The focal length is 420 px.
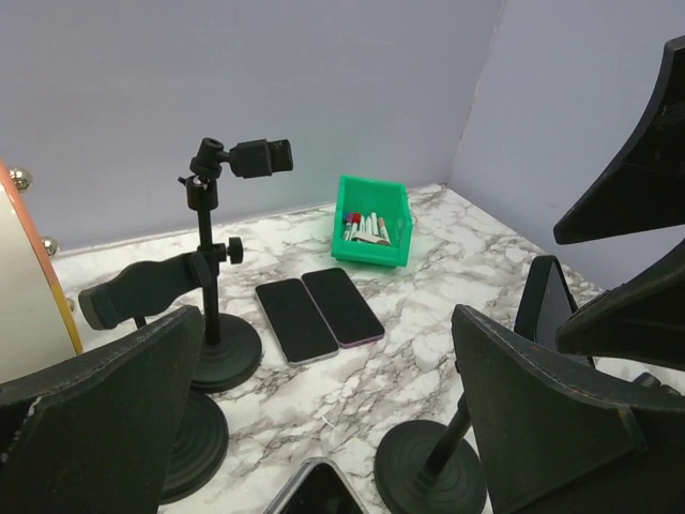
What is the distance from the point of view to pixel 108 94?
524 millimetres

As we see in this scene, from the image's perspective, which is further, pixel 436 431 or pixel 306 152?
pixel 306 152

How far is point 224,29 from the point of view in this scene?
553mm

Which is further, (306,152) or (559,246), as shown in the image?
(559,246)

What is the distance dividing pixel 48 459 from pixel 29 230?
0.290 m

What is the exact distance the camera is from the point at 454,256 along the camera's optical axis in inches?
29.49

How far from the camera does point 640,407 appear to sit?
0.057 meters

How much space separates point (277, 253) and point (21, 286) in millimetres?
403

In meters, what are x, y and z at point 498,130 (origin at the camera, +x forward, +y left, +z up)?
(0.873, -0.318, 0.276)

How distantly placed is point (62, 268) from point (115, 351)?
1.919 feet

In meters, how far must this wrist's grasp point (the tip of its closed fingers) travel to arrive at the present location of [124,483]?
0.076

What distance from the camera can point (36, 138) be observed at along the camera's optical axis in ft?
1.673

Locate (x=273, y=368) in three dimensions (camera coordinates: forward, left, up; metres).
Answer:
(0.494, 0.085, -0.125)

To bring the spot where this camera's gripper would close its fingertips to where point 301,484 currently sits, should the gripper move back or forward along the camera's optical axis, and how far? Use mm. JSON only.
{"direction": "forward", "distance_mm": 81}

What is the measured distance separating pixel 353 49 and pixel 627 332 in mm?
629

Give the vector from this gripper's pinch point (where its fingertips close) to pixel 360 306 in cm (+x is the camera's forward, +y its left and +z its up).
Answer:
(44.3, -2.7, -4.4)

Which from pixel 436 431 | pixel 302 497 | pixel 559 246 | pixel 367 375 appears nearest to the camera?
pixel 302 497

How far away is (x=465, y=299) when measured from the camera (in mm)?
656

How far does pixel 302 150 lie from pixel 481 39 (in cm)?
42.3

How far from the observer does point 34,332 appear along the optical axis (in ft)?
1.028

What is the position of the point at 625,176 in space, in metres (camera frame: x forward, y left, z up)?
(0.234, -0.158, 0.049)

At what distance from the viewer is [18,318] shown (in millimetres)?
301

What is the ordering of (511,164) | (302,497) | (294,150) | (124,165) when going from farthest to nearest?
(511,164) → (294,150) → (124,165) → (302,497)

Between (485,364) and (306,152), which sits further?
(306,152)

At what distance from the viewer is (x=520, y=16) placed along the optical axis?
30.57 inches

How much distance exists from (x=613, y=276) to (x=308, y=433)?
24.43 inches

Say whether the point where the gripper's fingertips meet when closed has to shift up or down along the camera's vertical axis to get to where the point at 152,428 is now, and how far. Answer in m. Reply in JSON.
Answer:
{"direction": "down", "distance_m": 0.025}
